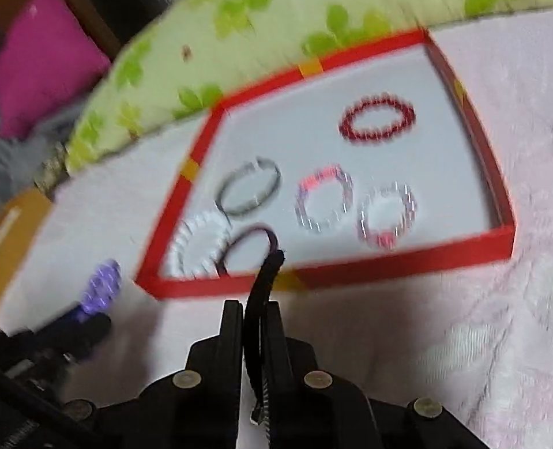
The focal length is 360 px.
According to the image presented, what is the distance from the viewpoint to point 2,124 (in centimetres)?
73.1

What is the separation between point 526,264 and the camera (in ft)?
0.527

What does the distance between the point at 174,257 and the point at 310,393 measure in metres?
0.237

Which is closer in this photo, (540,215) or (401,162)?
(540,215)

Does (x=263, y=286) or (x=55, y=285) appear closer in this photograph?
(x=263, y=286)

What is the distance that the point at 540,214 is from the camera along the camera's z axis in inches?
6.87

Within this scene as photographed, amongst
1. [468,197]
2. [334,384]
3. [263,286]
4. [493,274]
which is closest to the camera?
[334,384]

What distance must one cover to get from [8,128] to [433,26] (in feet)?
3.245

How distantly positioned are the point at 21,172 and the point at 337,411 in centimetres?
88.2

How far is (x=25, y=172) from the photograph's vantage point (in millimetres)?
675

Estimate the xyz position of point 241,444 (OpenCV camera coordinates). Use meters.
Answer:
(-0.017, 0.125, 0.173)

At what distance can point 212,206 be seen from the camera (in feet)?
1.053

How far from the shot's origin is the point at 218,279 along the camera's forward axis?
0.744 feet

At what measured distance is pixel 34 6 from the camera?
67.8 cm

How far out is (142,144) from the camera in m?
0.544

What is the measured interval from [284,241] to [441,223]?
0.109 meters

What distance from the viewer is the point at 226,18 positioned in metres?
0.441

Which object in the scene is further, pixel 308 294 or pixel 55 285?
pixel 55 285

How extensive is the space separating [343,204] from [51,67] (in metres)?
0.870

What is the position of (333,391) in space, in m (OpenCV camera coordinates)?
(0.014, 0.039, 0.076)

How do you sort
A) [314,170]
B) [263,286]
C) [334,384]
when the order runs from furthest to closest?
[314,170]
[263,286]
[334,384]

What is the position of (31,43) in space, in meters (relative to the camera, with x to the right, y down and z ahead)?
(-0.653, -0.493, 0.696)

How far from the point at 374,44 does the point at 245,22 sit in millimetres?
191
